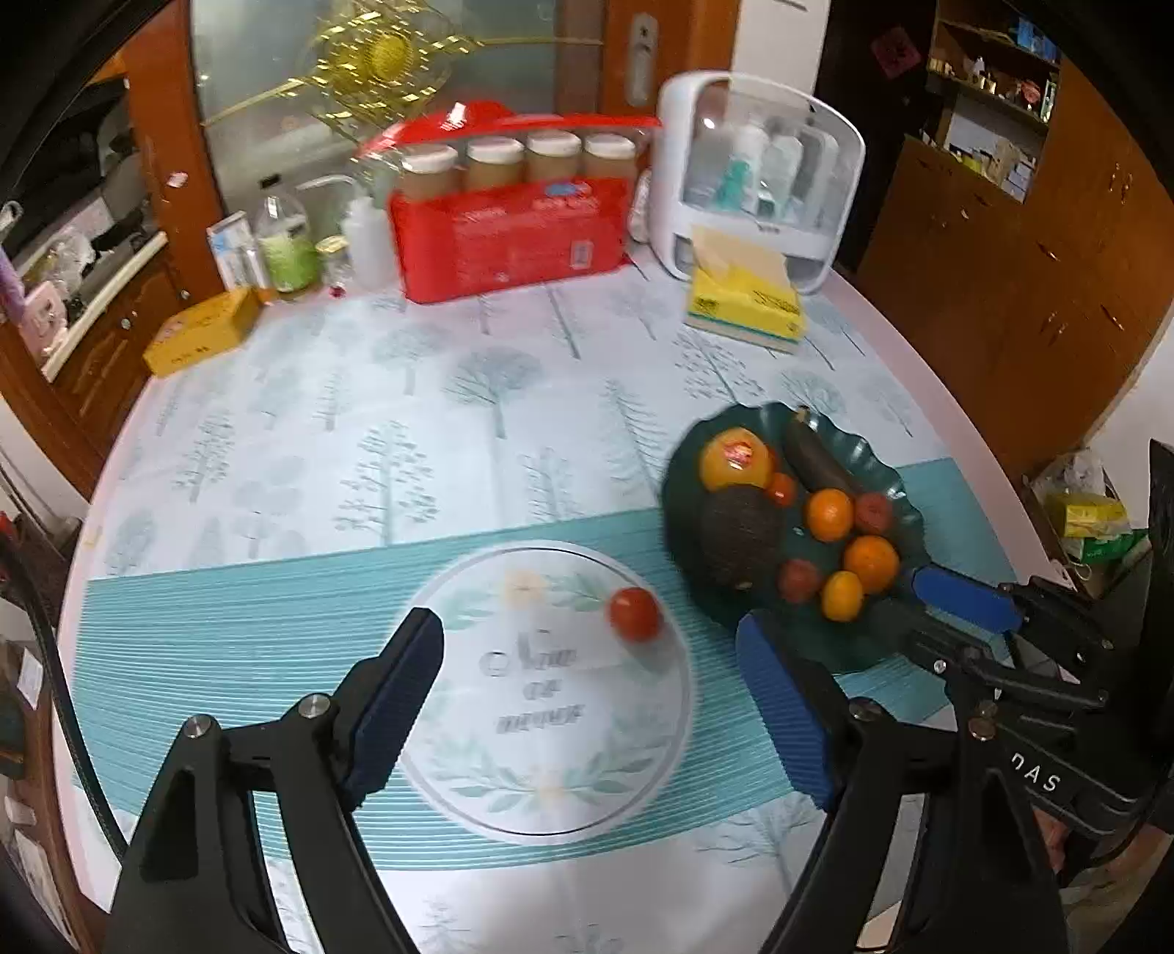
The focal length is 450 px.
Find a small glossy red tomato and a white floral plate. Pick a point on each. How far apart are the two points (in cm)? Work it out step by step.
Small glossy red tomato: at (633, 614), depth ≈ 26.9 cm
White floral plate: at (552, 726), depth ≈ 25.0 cm
Gap across the image ≈ 8.5 cm
Depth gap = 26.9 - 25.0 = 1.9 cm
Total distance = sqrt(gap across the image^2 + depth gap^2) = sqrt(8.5^2 + 1.9^2) = 8.7 cm
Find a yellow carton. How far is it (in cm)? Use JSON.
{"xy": [743, 296], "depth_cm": 43.8}
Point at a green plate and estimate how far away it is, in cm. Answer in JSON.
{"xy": [845, 647], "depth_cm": 26.5}
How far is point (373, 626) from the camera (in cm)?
27.7
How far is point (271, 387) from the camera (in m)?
0.407
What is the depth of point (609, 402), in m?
0.406
